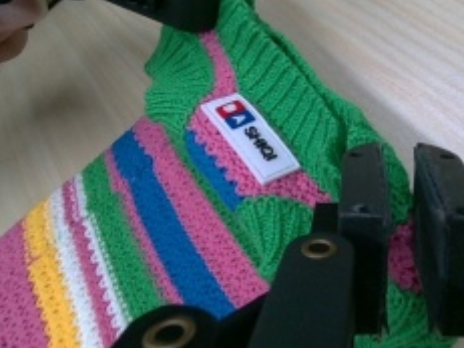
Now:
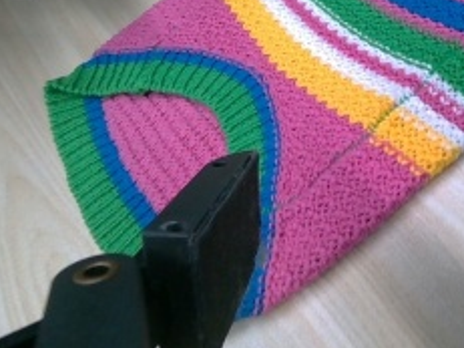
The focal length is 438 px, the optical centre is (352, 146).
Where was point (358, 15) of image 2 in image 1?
hidden
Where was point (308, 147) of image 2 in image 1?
out of view
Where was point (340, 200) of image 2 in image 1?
out of view
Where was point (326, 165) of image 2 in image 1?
out of view
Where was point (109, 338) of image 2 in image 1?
on the gripper
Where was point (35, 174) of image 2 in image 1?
out of view
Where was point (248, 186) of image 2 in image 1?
on the gripper
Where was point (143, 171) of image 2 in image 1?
out of view
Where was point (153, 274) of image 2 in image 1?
on the gripper
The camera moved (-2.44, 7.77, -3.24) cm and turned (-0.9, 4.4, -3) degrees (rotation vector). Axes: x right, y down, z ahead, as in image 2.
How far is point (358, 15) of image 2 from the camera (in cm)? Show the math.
Same point in image 1: hidden, so can't triangulate
Estimated depth ≈ 18.6 cm
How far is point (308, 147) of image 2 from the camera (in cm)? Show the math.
Same point in image 1: out of view, so can't triangulate
Estimated depth ≈ 16.1 cm
